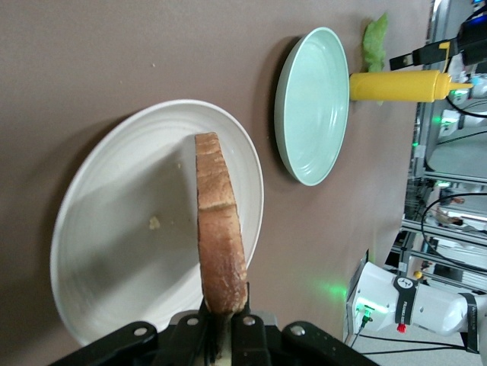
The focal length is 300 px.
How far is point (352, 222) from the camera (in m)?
0.708
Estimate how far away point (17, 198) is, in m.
0.159
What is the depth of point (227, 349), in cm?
12.3
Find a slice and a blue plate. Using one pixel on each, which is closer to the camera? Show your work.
Slice: at (221, 247), depth ≈ 12.2 cm
Blue plate: at (312, 95), depth ≈ 40.4 cm
Compare the depths: 12.2 < 40.4
Closer to the camera: slice
